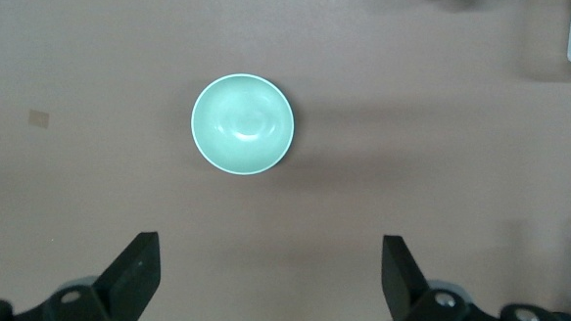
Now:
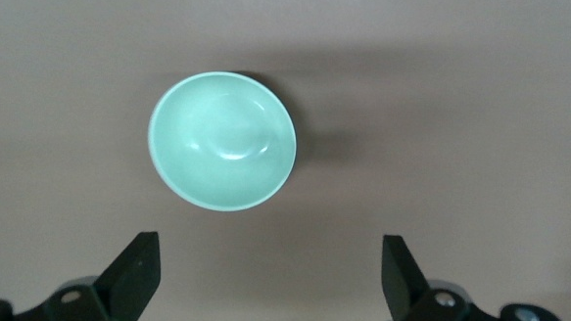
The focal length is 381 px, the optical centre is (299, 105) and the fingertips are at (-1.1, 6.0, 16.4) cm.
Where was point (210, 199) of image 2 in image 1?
[231, 166]
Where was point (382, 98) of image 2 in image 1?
[356, 95]
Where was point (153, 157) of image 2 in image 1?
[193, 135]
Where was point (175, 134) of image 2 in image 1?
[208, 120]
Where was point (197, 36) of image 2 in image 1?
[225, 52]
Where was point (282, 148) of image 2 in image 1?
[284, 130]
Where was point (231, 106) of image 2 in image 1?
[248, 101]
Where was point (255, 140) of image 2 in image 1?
[264, 125]
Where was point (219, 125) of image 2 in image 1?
[239, 115]
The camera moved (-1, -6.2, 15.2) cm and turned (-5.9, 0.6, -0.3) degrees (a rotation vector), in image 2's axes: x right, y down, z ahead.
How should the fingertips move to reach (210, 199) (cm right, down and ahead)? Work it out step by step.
Match in image 1: (231, 166)
Lens distortion: small
Corrected for the turn = (231, 166) rotated by (5.9, -0.6, 0.3) degrees = (227, 126)
Parallax in y = 126 - 199 = -73 px
Pixels from centre = 126 - 105 = 21 px
Depth = (focal length * move down - pixels from centre * move ahead) / parallax = (381 * (-6.2) - 21 * 15.2) / (-73) = (-2362.2 - 319.2) / (-73) = -2681.4 / (-73) = 36.7 cm
Right of the camera = (x - centre x) * depth / focal length = (210 - 299) * 36.7 / 381 = -8.6 cm
Down from the camera = (y - centre y) * depth / focal length = (199 - 105) * 36.7 / 381 = 9.1 cm
From the fingertips = (right, down, depth) - fingertips = (-8.6, 9.1, 36.7) - (-1.1, 6.0, 16.4) = (-7.5, 3.1, 20.3) cm
Between the fingers? no
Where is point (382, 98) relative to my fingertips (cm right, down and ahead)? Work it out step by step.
Match in image 1: (356, 95)
Lens distortion: small
Corrected for the turn = (356, 95) rotated by (5.9, -0.6, 0.3) degrees = (353, 56)
Parallax in y = 56 - 98 = -42 px
Pixels from centre = 56 - 105 = -49 px
Depth = (focal length * move down - pixels from centre * move ahead) / parallax = (381 * (-6.2) - (-49) * 15.2) / (-42) = (-2362.2 - (-744.8)) / (-42) = -1617.4 / (-42) = 38.5 cm
Right of the camera = (x - centre x) * depth / focal length = (382 - 299) * 38.5 / 381 = 8.4 cm
Down from the camera = (y - centre y) * depth / focal length = (98 - 105) * 38.5 / 381 = -0.7 cm
From the fingertips = (right, down, depth) - fingertips = (8.4, -0.7, 38.5) - (-1.1, 6.0, 16.4) = (9.5, -6.7, 22.1) cm
Between the fingers? no
